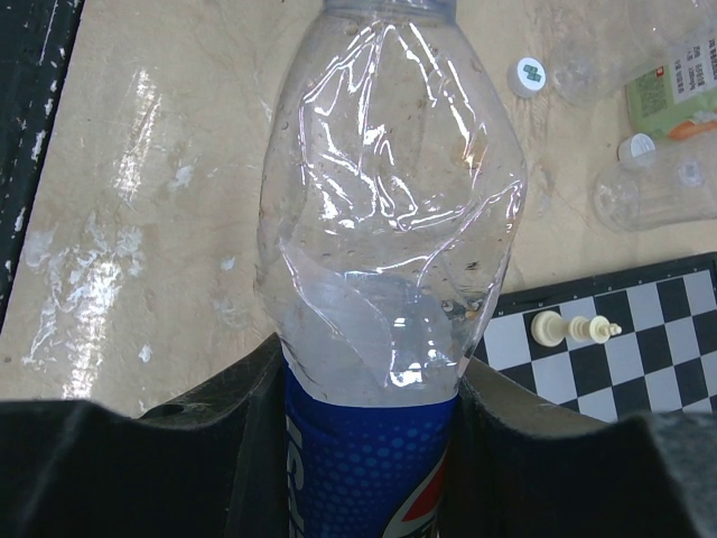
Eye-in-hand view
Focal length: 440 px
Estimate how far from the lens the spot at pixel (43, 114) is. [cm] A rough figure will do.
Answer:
25 centimetres
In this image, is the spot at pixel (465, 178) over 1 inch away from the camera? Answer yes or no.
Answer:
yes
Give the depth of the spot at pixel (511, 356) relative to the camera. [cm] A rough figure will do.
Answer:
31 centimetres
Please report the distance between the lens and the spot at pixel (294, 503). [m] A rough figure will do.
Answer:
0.10 metres
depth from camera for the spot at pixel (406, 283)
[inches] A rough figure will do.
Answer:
3 inches
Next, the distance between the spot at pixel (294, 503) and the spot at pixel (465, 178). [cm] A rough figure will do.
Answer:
8 centimetres
